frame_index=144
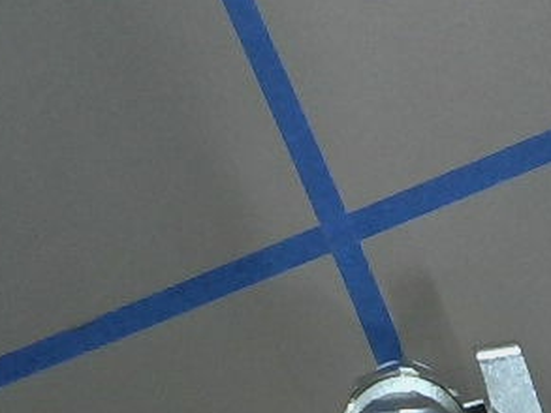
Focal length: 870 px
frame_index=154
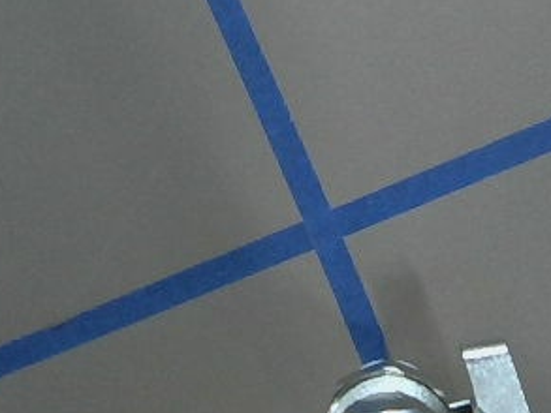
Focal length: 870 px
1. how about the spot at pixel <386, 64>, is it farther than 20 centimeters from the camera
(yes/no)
Yes.
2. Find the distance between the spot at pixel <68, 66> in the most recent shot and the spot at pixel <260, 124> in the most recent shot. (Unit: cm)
I get 7 centimeters.
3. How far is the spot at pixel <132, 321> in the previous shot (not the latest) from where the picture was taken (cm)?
The depth is 31 centimeters.
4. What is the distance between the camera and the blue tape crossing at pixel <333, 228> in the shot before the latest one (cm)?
29 centimeters, roughly.
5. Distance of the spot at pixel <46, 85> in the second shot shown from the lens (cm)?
30 centimeters.
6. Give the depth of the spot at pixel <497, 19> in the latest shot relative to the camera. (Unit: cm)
Somewhere near 27 centimeters.
